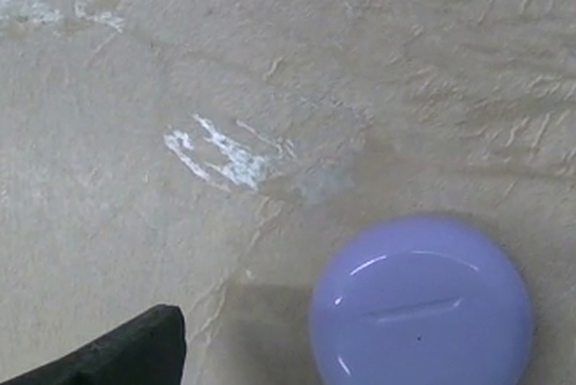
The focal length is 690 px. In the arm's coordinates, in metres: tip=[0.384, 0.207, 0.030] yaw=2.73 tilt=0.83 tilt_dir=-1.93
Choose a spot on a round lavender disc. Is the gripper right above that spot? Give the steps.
Round lavender disc: at (422, 326)
Where the gripper would land: (380, 321)
Error right in the image: about 0.010 m
Error up in the image: about 0.000 m
Image right, in the arm's axes = (cos(yaw), sin(yaw)) = (cos(2.73), sin(2.73)) = (-0.916, 0.400)
Image up, in the arm's axes = (-sin(yaw), cos(yaw)) = (-0.400, -0.916)
Move = error right * image right + error up * image up = 0.010 * (-0.916, 0.400) + 0.000 * (-0.400, -0.916) = (-0.009, 0.004) m
New position = tip + move = (0.384, 0.207) + (-0.009, 0.004) = (0.375, 0.211) m
Distance to move = sqrt((-0.009)^2 + 0.004^2) = 0.010 m
Lined up (within 0.02 m)? 0.010 < 0.02, so yes
